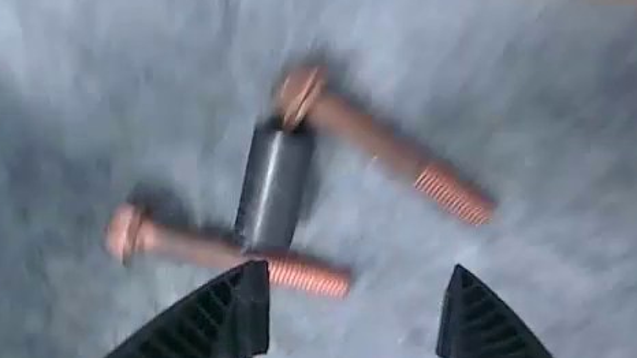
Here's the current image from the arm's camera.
Question: I'd like to know the width of the black sleeve. Use cm.
Answer: 1.8cm

Question: Need depth of the black sleeve from the camera. Use cm.
Answer: 17.1cm

Question: Can you estimate how long the black sleeve is (cm)?
Answer: 3.6cm

